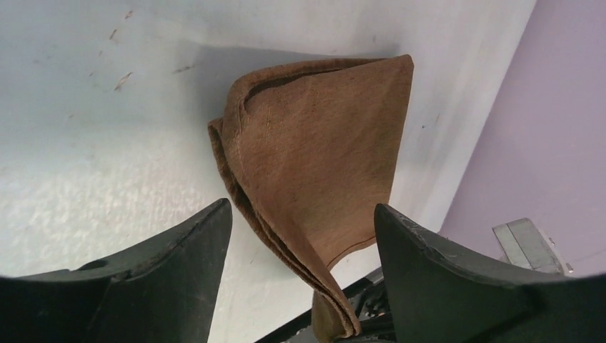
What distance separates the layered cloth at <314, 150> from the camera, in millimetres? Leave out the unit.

261

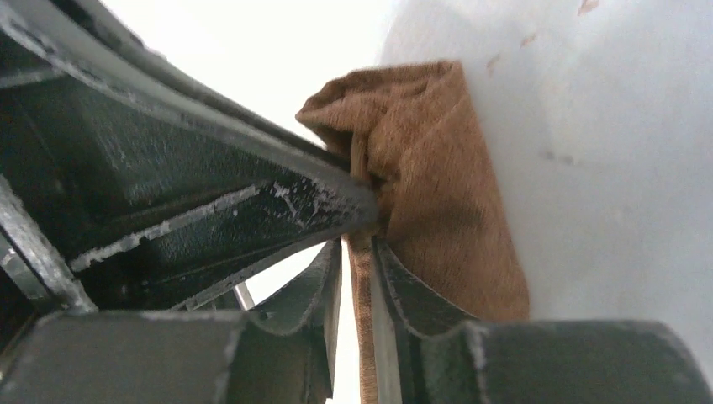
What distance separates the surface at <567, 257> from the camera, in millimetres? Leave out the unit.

102

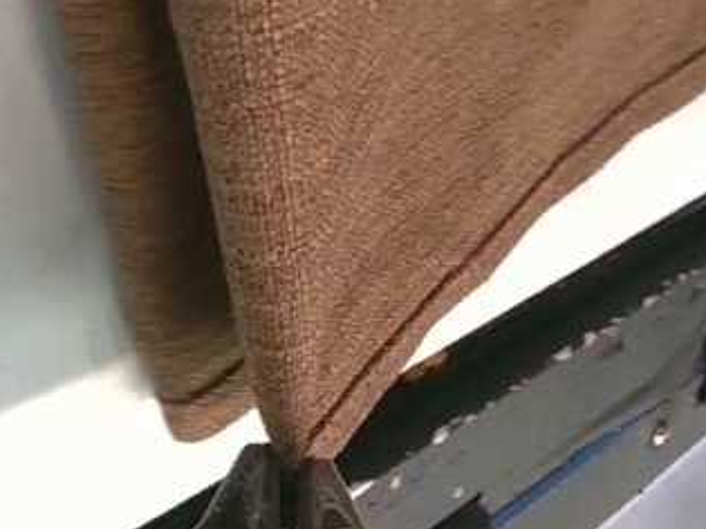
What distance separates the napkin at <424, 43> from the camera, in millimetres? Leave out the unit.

163

